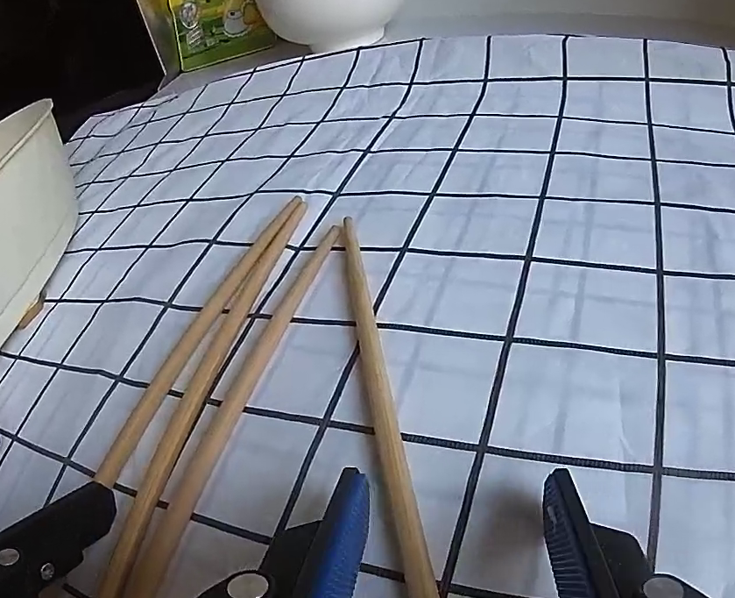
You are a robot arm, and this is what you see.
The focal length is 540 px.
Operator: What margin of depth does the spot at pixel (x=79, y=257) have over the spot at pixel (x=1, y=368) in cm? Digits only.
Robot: 5.4
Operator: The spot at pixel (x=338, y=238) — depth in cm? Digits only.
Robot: 22.3
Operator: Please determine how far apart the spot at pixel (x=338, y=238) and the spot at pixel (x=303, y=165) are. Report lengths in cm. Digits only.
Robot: 7.8
